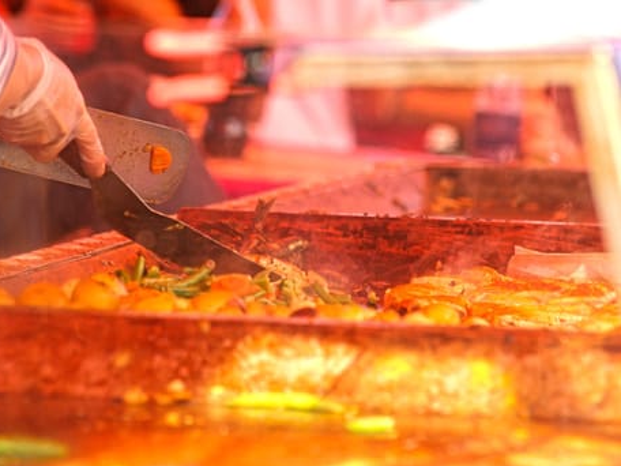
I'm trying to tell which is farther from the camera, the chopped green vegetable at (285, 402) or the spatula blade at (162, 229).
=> The spatula blade.
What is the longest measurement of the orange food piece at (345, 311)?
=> 0.05 meters.
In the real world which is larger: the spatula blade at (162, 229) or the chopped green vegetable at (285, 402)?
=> The spatula blade.
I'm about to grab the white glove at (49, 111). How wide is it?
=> 0.08 meters.
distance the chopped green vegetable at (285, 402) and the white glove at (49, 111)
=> 0.34 meters.
